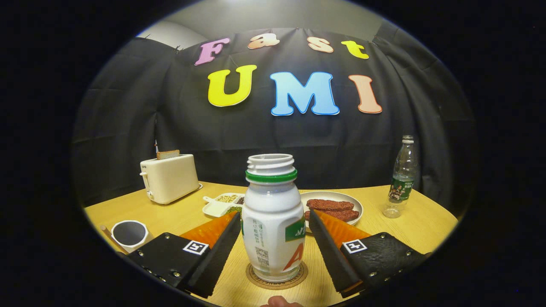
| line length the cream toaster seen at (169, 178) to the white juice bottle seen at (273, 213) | 46.7cm |
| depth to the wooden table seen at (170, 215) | 28.3cm |
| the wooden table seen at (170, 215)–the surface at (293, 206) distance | 39.0cm |
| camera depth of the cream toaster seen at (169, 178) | 38.0cm |
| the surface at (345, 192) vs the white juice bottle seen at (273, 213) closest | the white juice bottle seen at (273, 213) |
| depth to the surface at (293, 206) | 10.4cm |
